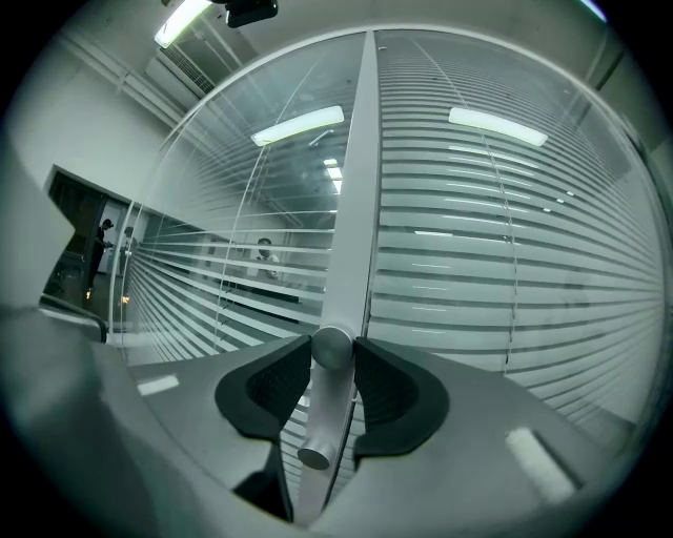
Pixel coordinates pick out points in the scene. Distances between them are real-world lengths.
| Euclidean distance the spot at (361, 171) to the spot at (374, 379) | 7 inches |
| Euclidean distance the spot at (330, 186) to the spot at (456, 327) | 9 inches |
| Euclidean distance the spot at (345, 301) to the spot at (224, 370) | 4 inches |
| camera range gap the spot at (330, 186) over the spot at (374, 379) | 5 inches |
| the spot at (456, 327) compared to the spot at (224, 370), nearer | The spot at (224, 370) |
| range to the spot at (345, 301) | 5 inches |
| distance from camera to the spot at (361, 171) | 5 inches |
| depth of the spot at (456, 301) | 5 inches |
